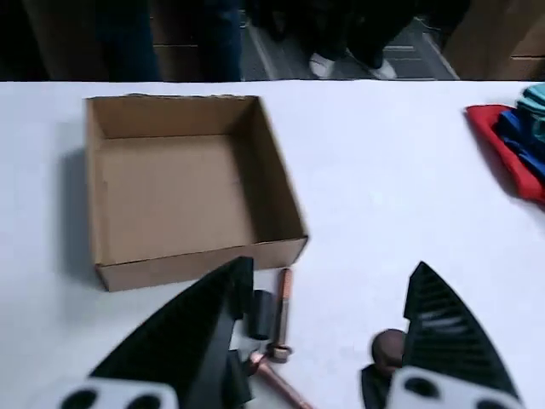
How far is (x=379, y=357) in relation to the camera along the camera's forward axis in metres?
0.168

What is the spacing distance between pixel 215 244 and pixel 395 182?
8.39 inches

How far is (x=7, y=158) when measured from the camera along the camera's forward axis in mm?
353

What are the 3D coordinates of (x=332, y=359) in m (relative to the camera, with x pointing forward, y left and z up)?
(0.301, -0.047, -0.121)

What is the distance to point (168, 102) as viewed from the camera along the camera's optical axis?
36.9 centimetres

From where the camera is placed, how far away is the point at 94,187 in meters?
0.305

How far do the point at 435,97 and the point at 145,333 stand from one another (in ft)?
1.753

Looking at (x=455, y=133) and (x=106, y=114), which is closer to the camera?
(x=106, y=114)

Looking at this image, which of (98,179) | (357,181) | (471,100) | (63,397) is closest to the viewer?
(63,397)

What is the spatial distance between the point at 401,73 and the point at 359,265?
5.587ft

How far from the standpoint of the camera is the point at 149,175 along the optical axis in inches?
14.71

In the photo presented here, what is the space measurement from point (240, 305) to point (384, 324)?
0.239 metres

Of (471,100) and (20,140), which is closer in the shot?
(20,140)

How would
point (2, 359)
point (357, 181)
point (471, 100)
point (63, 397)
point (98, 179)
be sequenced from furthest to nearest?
point (471, 100) > point (357, 181) > point (98, 179) > point (2, 359) > point (63, 397)

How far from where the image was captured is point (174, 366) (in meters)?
0.084

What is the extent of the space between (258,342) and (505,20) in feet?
6.238

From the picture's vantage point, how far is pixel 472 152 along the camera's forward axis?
47.7 centimetres

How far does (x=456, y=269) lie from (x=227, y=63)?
96.0 cm

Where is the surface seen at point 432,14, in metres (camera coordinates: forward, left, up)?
(2.153, -0.891, 1.061)

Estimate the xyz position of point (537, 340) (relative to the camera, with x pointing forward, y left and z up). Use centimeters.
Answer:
(34.7, -24.0, -12.3)

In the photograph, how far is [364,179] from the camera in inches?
16.51

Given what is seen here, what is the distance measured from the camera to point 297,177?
40.3 centimetres
